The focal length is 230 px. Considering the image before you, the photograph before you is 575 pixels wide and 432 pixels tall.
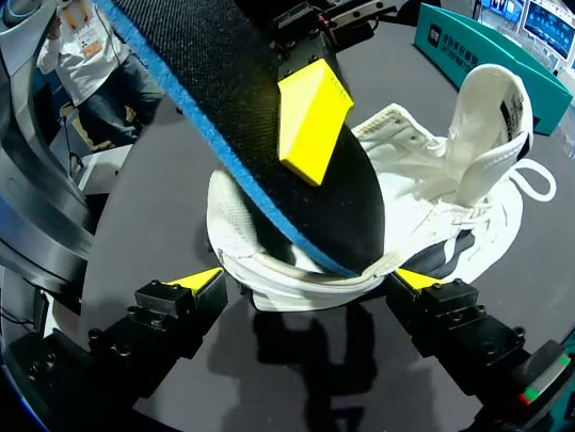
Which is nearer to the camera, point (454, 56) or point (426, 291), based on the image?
point (426, 291)

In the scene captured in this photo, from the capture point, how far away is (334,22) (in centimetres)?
8.9

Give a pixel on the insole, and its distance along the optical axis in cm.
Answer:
[227,84], 5.3 cm

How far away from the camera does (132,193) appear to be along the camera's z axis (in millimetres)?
257

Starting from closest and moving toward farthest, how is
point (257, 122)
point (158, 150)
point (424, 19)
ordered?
point (257, 122), point (158, 150), point (424, 19)

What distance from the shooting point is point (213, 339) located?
0.171 m

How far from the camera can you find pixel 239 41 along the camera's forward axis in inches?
2.35

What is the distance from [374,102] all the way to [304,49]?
26.4 centimetres

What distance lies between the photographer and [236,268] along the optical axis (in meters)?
0.105

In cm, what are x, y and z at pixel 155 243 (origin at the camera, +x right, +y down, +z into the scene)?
(-14.6, 3.4, 22.0)

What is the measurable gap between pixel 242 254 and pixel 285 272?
21 millimetres

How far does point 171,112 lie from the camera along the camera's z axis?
339 millimetres

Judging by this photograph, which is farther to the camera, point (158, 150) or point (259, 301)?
point (158, 150)

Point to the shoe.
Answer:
[430, 158]

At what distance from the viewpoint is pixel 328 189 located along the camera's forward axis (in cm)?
8.3

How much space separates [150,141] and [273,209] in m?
0.347

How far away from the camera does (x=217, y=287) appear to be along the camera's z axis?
0.101 meters

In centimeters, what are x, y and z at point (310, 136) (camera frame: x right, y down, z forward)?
(0.7, -2.5, 6.8)

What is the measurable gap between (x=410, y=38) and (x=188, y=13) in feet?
2.450
